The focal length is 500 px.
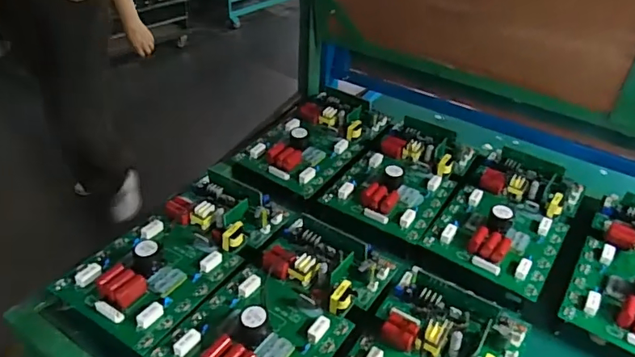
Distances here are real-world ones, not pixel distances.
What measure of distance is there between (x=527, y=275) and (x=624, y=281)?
3.60 inches

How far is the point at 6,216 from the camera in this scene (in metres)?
1.934

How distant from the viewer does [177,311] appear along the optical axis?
1.496ft

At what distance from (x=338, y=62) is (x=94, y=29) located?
1.091 meters

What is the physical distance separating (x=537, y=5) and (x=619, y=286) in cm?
30.7

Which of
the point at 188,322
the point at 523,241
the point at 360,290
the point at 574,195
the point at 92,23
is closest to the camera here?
the point at 188,322

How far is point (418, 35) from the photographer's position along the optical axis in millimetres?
642

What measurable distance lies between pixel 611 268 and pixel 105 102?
1.660m

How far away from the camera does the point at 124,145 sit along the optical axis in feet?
6.263

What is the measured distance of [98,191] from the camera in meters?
2.040

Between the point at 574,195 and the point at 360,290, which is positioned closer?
the point at 360,290

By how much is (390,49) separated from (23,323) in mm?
529

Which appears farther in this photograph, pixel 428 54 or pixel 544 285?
pixel 428 54

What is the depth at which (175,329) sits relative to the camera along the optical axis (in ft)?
1.443

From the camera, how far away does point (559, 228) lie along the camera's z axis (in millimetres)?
565

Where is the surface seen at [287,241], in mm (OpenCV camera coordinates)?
(-33, 67, 537)

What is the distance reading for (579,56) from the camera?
1.878 ft

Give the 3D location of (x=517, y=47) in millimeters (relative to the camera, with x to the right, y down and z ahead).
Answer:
(242, -159, 597)

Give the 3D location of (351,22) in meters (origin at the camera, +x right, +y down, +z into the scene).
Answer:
(0.047, -0.219, 0.685)

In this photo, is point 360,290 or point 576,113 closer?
point 360,290

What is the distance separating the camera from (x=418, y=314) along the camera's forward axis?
1.549 feet

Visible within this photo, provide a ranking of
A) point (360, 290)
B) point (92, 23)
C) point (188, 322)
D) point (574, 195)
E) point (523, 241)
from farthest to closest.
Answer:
point (92, 23)
point (574, 195)
point (523, 241)
point (360, 290)
point (188, 322)

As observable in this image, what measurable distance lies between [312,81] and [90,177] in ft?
5.051
